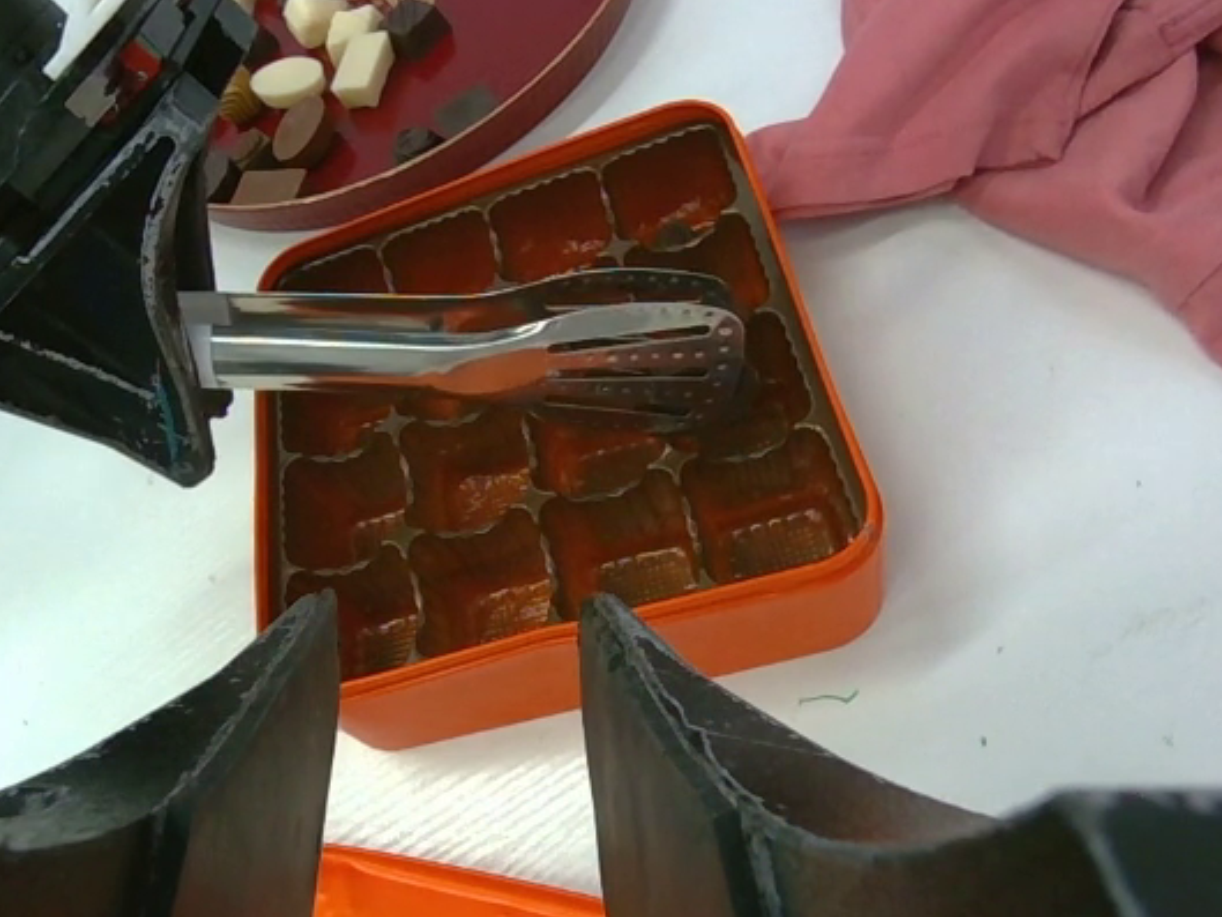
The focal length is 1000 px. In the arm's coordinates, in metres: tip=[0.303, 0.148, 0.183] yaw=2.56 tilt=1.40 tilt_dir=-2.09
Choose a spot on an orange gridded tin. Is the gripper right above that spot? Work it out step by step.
Orange gridded tin: at (453, 509)
Where the gripper would land: (656, 829)
Offset right in the image ≈ -0.058 m
Offset up in the image ≈ 0.109 m
Image right, in the arm's axes = (cos(yaw), sin(yaw)) = (cos(2.56), sin(2.56)) = (-0.836, 0.549)
Image up, in the arm's axes = (-sin(yaw), cos(yaw)) = (-0.549, -0.836)
Move = offset right × image right + offset up × image up = -0.058 × (-0.836, 0.549) + 0.109 × (-0.549, -0.836) = (-0.011, -0.123) m
Goal = tip + move = (0.303, 0.148) + (-0.011, -0.123) = (0.292, 0.025) m
Distance to move = √((-0.011)² + (-0.123)²) = 0.123 m
Lined up (within 0.02 m)? 0.123 ≥ 0.02, so no
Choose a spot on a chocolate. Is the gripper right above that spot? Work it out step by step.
Chocolate: at (412, 21)
Where the gripper would land: (656, 829)
Offset right in the image ≈ -0.079 m
Offset up in the image ≈ 0.379 m
Image right, in the arm's axes = (cos(yaw), sin(yaw)) = (cos(2.56), sin(2.56)) = (-0.836, 0.549)
Image up, in the arm's axes = (-sin(yaw), cos(yaw)) = (-0.549, -0.836)
Move = offset right × image right + offset up × image up = -0.079 × (-0.836, 0.549) + 0.379 × (-0.549, -0.836) = (-0.142, -0.360) m
Goal = tip + move = (0.303, 0.148) + (-0.142, -0.360) = (0.161, -0.212) m
Distance to move = √((-0.142)² + (-0.360)²) = 0.387 m
Lined up (within 0.02 m)? 0.387 ≥ 0.02, so no
